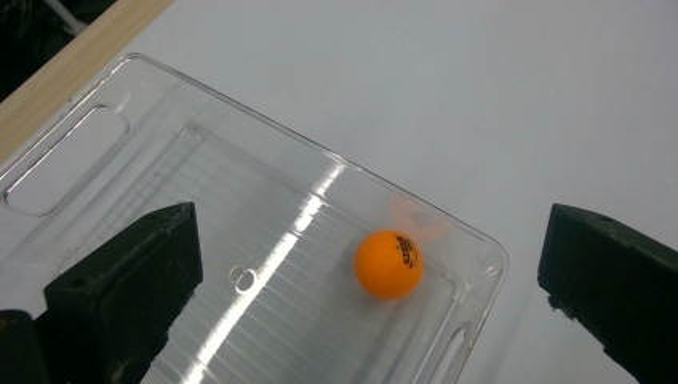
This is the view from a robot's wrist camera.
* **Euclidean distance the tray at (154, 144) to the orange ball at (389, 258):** 0.223 metres
